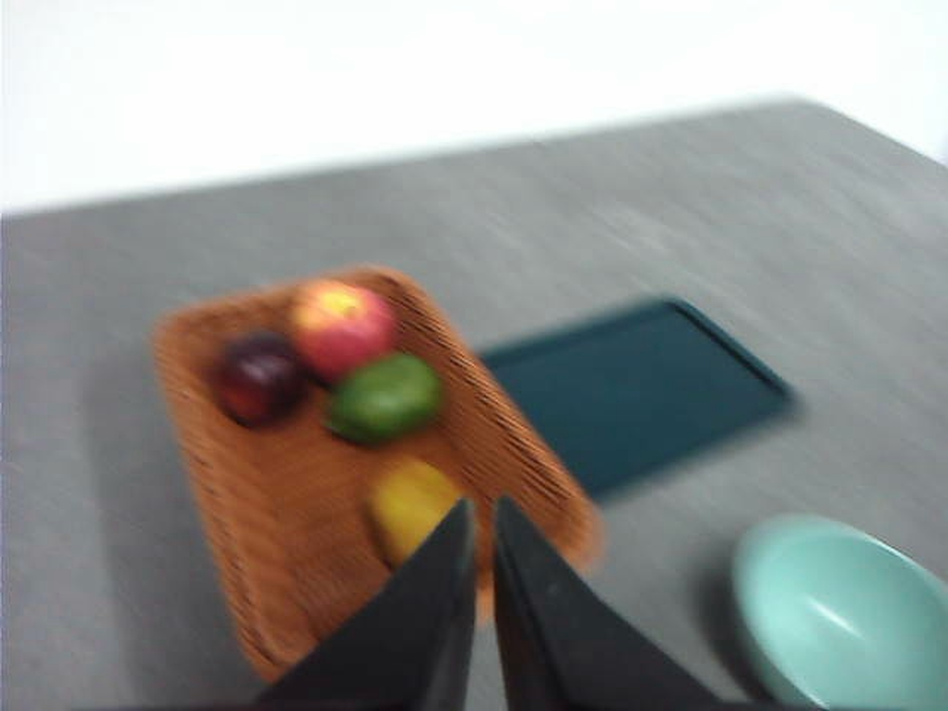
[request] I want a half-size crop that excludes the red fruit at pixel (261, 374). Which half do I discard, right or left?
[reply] left
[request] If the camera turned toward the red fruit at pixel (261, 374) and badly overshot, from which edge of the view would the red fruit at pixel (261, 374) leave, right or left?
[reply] right
